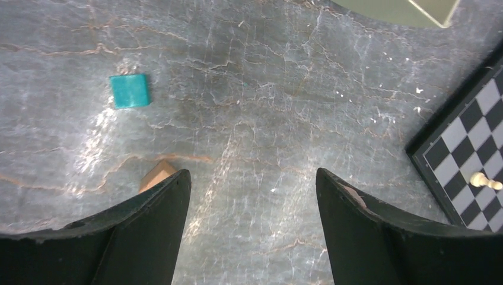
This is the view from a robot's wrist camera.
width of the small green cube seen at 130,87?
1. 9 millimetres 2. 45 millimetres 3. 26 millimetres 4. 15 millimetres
3
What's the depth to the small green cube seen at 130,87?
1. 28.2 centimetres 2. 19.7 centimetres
2
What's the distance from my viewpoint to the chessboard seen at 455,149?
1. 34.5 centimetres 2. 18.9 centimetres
1
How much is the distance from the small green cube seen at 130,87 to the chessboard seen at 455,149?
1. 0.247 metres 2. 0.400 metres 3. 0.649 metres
2
